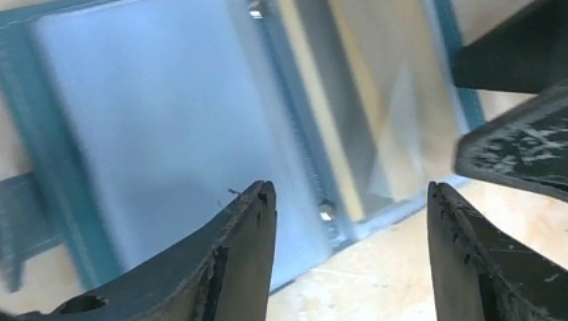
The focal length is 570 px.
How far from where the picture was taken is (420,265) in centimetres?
21.9

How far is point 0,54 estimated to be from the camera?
16.1 cm

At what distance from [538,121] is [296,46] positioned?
81 millimetres

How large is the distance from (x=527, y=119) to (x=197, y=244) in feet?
0.313

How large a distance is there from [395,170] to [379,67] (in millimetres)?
38

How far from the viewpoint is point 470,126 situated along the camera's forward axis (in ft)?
0.725

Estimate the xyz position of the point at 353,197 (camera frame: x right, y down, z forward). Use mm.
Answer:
(25, 13, 198)

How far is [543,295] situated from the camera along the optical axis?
7.6 cm

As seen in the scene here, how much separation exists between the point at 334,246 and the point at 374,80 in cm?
6.0

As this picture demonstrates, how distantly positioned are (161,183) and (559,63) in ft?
0.475

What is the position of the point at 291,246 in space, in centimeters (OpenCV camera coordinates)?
(0.3, 2.9, 19.3)

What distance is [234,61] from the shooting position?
18.3 centimetres

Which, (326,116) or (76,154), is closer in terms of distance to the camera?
(76,154)

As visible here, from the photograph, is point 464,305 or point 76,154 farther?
point 76,154

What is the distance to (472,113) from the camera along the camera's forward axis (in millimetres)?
222

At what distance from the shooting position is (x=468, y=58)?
8.04 inches

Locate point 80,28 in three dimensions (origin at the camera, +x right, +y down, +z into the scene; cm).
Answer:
(-5.8, -3.8, 16.9)

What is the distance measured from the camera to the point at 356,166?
0.198 m

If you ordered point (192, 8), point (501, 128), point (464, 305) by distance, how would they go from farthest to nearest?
point (192, 8) > point (501, 128) > point (464, 305)

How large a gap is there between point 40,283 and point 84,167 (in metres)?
0.034

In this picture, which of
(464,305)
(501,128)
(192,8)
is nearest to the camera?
(464,305)

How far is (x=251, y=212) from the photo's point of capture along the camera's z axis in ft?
0.398

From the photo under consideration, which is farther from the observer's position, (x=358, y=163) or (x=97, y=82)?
(x=358, y=163)
